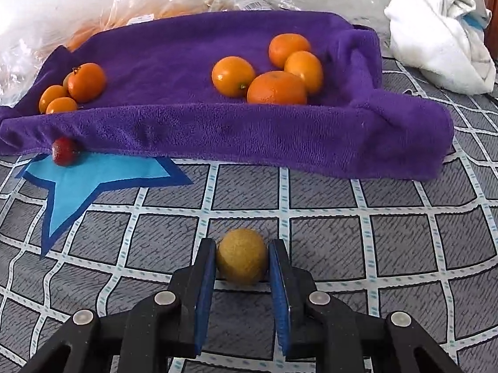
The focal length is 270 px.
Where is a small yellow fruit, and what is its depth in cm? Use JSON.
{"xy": [242, 255], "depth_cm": 10.9}
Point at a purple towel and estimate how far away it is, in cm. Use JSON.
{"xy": [350, 126], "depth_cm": 13.5}
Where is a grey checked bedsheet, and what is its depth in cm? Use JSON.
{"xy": [437, 251], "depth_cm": 11.1}
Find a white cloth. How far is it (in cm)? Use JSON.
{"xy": [437, 25], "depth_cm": 17.7}
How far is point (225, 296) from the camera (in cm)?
11.4
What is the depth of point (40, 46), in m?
0.297
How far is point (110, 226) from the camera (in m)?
0.146
